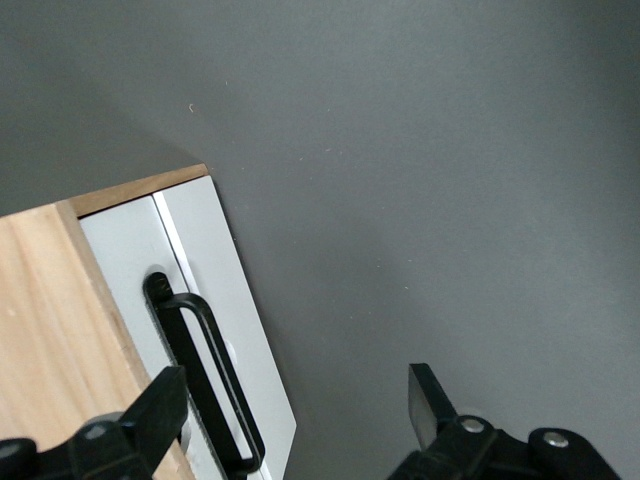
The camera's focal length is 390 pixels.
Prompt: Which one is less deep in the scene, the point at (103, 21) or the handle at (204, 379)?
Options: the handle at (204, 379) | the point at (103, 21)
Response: the handle at (204, 379)

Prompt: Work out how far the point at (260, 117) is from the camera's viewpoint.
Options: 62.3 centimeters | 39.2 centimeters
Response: 39.2 centimeters

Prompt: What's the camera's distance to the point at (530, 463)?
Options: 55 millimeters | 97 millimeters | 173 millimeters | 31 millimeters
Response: 97 millimeters

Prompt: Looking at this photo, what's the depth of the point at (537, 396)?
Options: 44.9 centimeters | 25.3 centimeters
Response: 44.9 centimeters

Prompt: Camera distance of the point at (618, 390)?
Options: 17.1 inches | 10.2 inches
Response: 17.1 inches

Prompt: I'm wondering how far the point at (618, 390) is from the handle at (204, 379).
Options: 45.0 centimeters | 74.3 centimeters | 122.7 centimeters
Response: 45.0 centimeters

